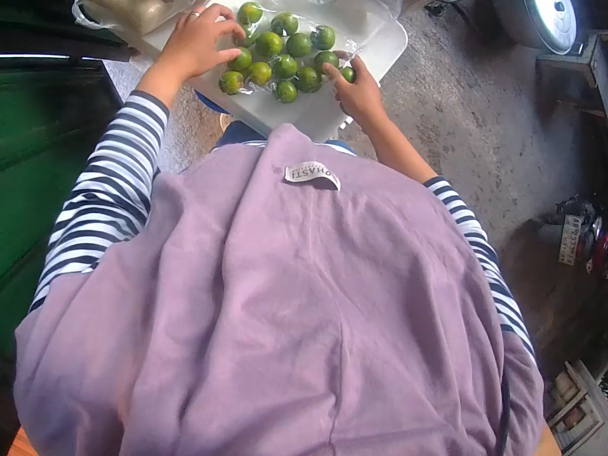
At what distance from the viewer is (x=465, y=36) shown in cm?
122.4

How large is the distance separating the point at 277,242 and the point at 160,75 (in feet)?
0.96

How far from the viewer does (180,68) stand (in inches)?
13.40

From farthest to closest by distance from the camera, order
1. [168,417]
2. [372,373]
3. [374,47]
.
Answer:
1. [374,47]
2. [372,373]
3. [168,417]

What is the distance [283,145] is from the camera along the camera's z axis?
0.821 ft

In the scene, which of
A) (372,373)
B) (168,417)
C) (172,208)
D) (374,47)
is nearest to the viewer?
(168,417)

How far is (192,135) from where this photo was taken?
1238 millimetres

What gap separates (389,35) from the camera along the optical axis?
0.47 m

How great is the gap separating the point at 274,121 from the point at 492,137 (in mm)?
1529

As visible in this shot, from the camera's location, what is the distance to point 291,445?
0.12 metres

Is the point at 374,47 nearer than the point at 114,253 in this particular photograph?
No

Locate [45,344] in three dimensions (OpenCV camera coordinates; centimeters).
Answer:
(-15.8, 7.6, 13.0)

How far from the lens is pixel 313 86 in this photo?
46.7 cm

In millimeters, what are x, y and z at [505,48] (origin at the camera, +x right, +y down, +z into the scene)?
(1217, -995, 1246)

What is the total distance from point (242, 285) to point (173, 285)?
1.51 inches

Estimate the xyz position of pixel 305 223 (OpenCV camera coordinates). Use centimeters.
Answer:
(0.1, -0.3, 21.7)

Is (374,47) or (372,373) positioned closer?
(372,373)

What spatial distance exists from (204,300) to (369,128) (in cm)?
36.2

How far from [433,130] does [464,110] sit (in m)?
0.25

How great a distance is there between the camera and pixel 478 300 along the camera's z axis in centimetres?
19.8

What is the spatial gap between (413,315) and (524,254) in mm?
2429

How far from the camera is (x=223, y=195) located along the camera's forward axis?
21.2cm

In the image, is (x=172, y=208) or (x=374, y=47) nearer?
(x=172, y=208)
